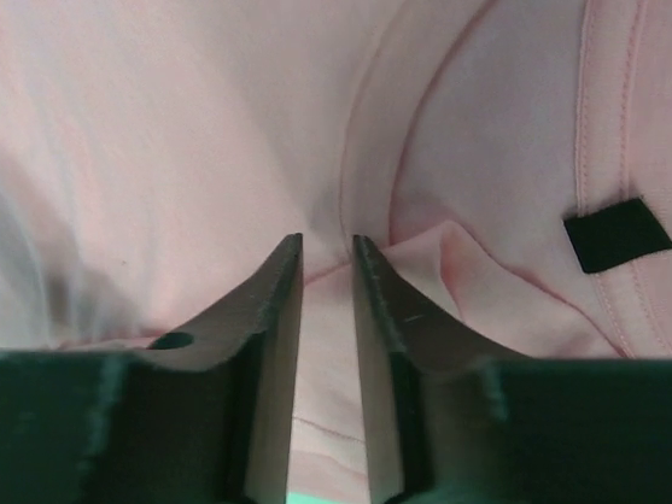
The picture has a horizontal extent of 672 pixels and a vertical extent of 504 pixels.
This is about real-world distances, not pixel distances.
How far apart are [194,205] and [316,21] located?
0.09 meters

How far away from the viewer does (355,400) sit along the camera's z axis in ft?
0.59

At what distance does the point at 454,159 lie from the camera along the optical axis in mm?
122

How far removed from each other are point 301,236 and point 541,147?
0.07 metres

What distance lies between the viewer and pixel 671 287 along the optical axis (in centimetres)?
11.3

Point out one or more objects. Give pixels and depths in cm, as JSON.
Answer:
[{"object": "dark label", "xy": [617, 234], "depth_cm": 11.0}]

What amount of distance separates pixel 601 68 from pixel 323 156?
73 mm

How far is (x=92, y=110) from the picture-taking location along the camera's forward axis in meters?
0.18

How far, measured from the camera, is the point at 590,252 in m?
0.12

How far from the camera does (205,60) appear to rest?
0.14 m

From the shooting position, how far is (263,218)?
0.16m

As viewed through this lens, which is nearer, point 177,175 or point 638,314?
point 638,314

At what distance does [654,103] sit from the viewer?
9.7cm

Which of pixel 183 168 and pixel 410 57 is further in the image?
pixel 183 168

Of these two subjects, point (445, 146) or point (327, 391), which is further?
point (327, 391)

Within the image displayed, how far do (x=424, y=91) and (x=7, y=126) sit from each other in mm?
197

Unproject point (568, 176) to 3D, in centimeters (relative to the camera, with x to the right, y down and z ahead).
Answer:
(5.4, -1.8, 11.0)

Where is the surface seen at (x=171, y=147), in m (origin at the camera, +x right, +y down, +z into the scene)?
(-0.059, -0.038, 0.168)
